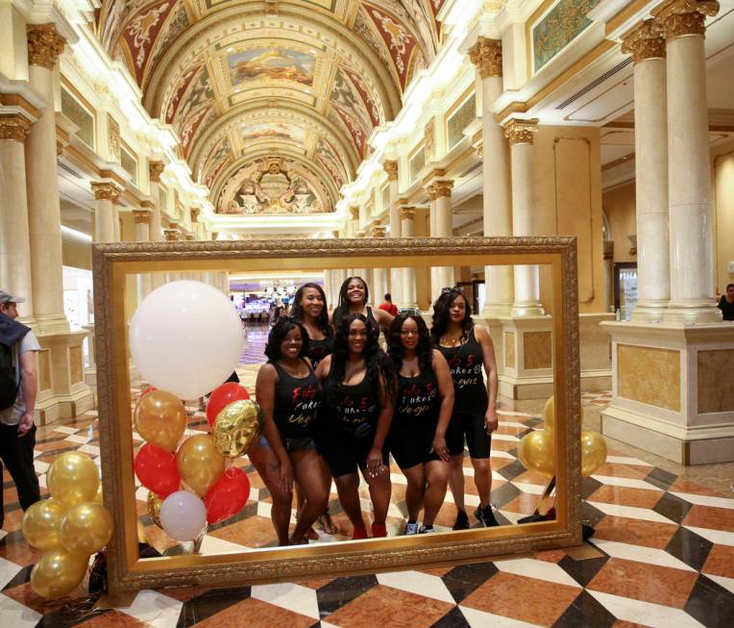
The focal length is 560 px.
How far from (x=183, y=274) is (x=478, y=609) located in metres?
2.42

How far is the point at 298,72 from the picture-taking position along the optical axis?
20734 mm

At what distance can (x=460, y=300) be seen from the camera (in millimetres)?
3260

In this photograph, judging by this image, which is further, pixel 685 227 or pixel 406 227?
pixel 406 227

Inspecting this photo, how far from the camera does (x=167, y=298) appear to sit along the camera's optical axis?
9.15 feet

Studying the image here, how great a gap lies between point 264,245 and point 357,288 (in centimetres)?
61

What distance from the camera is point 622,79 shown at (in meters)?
6.66

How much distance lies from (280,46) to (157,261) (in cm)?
1795

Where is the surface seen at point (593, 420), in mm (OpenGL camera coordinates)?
(2588, -1220, -6379)

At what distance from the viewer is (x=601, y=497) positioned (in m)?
3.98

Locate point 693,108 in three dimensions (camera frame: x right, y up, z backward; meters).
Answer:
(2.86, 1.80, -4.89)

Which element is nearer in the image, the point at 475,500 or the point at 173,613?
the point at 173,613

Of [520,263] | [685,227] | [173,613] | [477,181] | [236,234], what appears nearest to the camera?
[173,613]

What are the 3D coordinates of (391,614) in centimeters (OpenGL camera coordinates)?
(12, -141, -262)

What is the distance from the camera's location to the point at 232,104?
907 inches

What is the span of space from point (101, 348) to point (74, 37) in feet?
23.3

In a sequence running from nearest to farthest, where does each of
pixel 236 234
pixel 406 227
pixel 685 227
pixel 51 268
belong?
pixel 685 227
pixel 51 268
pixel 406 227
pixel 236 234

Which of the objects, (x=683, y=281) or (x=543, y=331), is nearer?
(x=683, y=281)

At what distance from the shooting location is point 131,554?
2.86m

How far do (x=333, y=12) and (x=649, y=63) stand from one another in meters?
12.9

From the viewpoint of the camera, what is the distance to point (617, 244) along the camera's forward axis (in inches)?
632

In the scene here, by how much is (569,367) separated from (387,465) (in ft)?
3.87

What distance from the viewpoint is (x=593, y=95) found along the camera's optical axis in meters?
7.16
